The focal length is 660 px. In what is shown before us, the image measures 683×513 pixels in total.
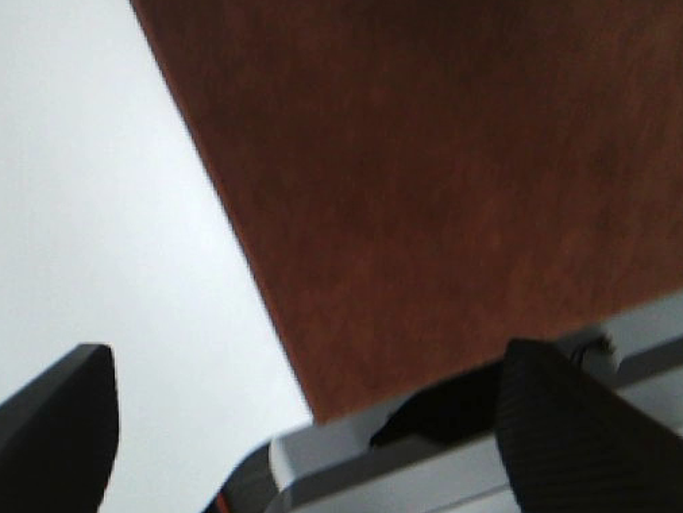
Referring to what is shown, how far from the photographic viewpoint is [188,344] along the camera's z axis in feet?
0.942

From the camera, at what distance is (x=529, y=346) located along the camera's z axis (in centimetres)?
11.7

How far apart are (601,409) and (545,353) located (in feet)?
0.065

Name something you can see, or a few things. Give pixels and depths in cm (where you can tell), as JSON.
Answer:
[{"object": "dark-brown plush rectangular towel", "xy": [471, 150]}, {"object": "pale grey moulded plastic housing", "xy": [446, 501]}, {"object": "smooth white tabletop", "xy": [26, 164], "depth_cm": 26.6}]

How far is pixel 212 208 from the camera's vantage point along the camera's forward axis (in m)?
0.272

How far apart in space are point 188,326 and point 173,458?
62 mm

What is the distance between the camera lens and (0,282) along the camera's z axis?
0.914 feet

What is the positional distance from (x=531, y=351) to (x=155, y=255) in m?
0.196

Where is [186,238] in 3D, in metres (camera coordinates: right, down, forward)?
(-0.065, -0.008, 0.275)

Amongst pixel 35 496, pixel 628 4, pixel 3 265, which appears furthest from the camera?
pixel 3 265

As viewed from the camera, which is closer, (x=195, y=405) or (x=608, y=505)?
(x=608, y=505)

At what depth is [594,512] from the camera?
0.303ft

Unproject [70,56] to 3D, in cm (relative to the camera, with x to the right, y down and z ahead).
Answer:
(-10.7, -7.9, 25.5)

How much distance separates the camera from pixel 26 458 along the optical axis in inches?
3.31

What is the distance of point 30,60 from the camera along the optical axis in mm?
255

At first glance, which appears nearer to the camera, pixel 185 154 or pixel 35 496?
pixel 35 496

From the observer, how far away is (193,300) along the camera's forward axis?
0.282 meters

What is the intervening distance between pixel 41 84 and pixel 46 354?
115 millimetres
